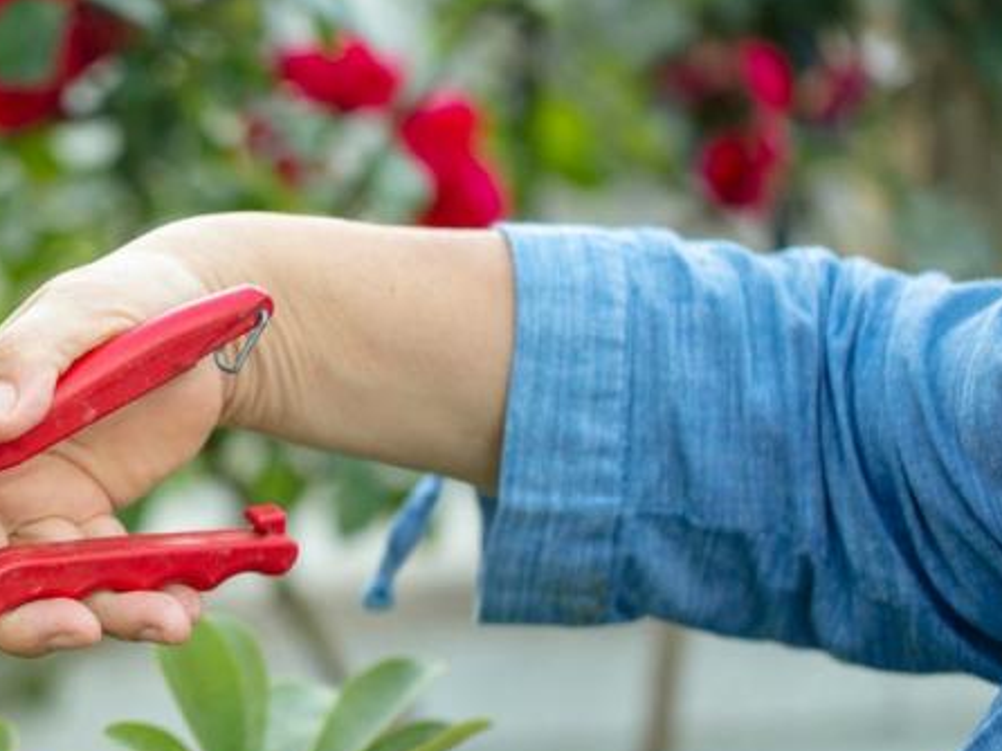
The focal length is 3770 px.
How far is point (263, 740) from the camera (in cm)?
114.6
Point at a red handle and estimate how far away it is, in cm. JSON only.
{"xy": [68, 574], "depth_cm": 110.3}
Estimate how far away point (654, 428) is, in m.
1.162
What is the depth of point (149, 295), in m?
1.113
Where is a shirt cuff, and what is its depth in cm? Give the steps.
Location: (565, 432)
Edges: (542, 621), (583, 230)
Size in pixels = √((583 - 542)² + (621 - 230)²) = 393 px
Actual size ≈ 12.1 cm
Distance from the camera = focal length × actual size / size in pixels = 3770 × 12.1 / 393 = 116.1 cm
